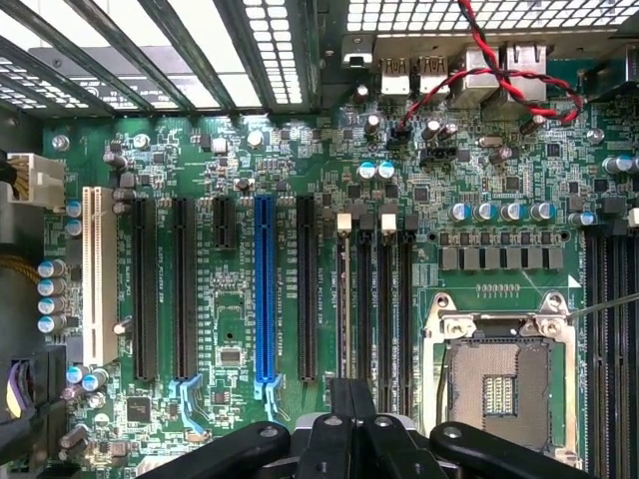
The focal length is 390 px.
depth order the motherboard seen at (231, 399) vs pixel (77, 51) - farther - the motherboard seen at (231, 399)
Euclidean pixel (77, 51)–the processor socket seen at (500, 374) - 22.8 cm
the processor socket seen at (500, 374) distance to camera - 19.5 cm
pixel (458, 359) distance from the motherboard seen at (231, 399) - 11.6 cm
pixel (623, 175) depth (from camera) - 19.6 cm
